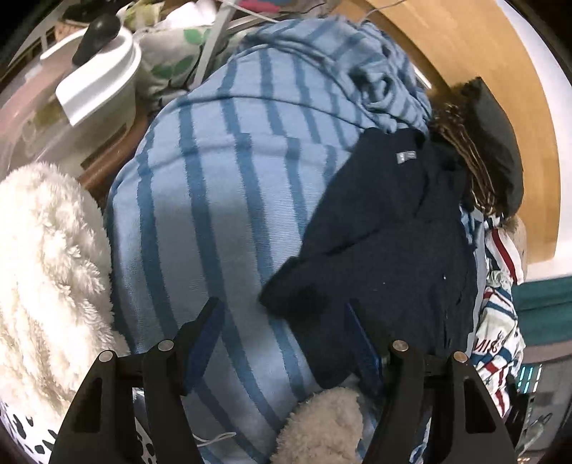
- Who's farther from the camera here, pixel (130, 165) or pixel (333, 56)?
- pixel (333, 56)
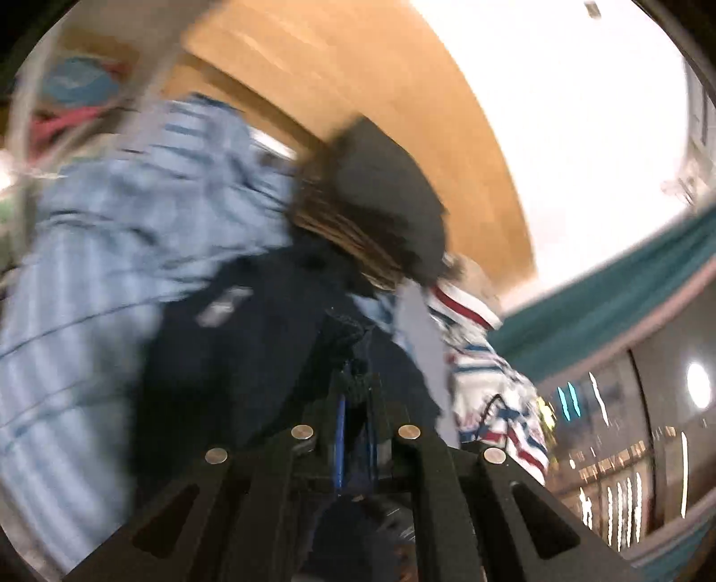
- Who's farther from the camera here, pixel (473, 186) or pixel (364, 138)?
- pixel (473, 186)
